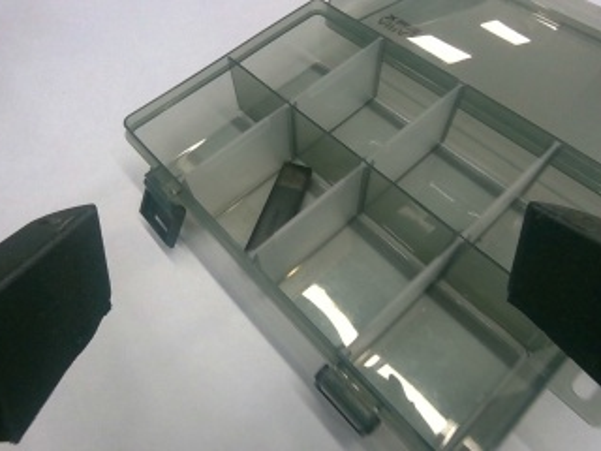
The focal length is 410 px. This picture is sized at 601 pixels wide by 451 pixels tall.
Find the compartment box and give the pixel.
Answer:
[408, 188]

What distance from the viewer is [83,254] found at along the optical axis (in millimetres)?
71

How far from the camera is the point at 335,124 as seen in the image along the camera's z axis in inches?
9.15

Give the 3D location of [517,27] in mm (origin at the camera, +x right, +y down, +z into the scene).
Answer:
(138, -126, 266)

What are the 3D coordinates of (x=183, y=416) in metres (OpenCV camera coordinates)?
(-0.048, 0.079, 0.165)

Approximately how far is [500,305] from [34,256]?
0.536 feet

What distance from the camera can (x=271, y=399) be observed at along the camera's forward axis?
167 millimetres

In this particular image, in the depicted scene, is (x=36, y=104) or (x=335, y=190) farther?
(x=36, y=104)

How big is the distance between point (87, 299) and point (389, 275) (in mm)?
143

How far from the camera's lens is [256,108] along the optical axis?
22.1 centimetres

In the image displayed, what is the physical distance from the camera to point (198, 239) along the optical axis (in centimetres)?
20.3

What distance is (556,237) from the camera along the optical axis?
0.079m

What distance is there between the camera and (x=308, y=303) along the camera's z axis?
0.186 metres

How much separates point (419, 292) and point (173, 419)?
115 mm

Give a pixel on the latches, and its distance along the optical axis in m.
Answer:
(164, 211), 0.189 m

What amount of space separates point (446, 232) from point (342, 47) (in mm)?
148

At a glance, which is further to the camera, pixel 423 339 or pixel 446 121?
pixel 446 121

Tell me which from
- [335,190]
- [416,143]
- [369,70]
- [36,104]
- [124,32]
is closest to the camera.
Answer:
[335,190]

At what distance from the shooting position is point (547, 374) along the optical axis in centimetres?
13.2
